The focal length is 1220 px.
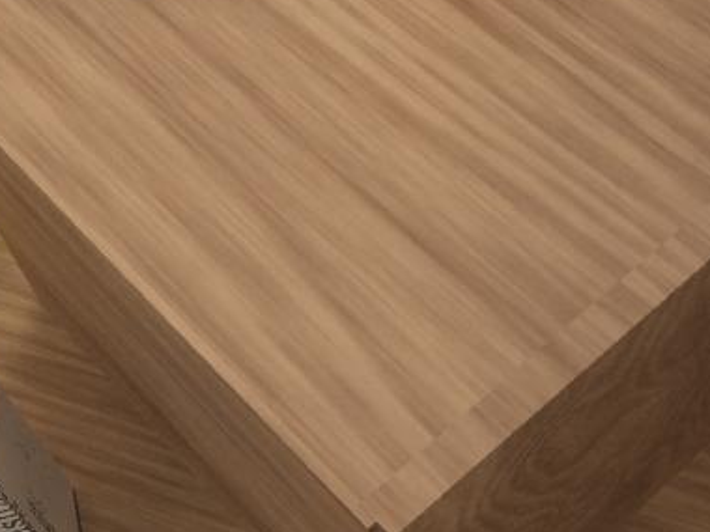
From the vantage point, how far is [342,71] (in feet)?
1.55

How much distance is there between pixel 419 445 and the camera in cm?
38.2

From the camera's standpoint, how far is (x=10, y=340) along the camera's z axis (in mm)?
690

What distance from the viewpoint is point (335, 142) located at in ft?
1.48

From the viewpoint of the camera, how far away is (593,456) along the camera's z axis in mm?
470

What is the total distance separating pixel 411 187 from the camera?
1.437 ft

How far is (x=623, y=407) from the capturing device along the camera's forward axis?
0.46 meters

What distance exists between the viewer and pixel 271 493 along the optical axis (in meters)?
0.47

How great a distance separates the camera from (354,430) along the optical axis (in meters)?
0.39
